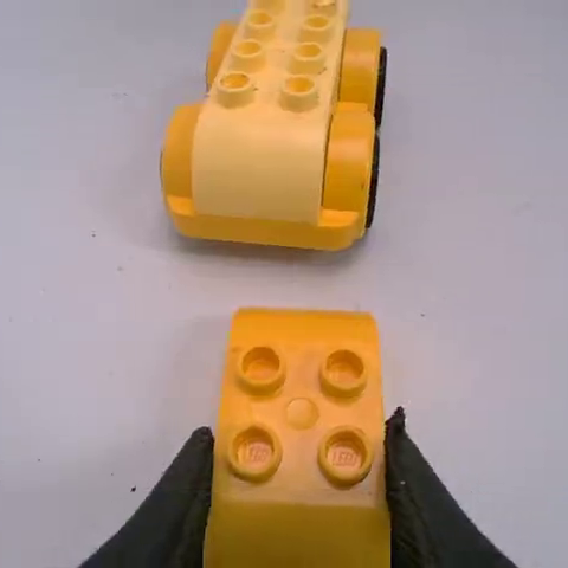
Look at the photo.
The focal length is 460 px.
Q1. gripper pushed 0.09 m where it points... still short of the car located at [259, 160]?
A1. no

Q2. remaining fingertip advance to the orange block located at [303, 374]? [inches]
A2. Approx. 0.2 in.

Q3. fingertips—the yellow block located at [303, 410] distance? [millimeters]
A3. Around 13 mm, I'd say.

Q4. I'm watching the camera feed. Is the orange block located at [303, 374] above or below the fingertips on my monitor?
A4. The orange block located at [303, 374] appears above the fingertips in the frame.

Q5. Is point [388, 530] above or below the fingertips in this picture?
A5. In the picture, point [388, 530] is below the fingertips.

